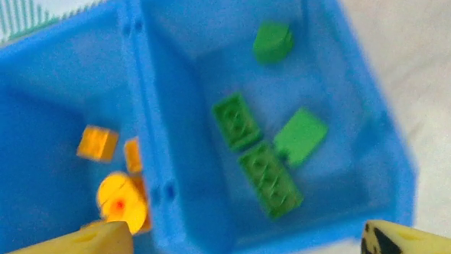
Q1. If we want the green lego seen at 276,189 and the small yellow brick seen at 131,147 less likely to touch, which way should the small yellow brick seen at 131,147 be nudged sideways in the picture, left or right?
A1. left

Q2. If the picture were gradually cropped from its right side, which of the small yellow brick seen at 131,147 or the green brick seen at 240,130 would survive longer?
A2. the small yellow brick

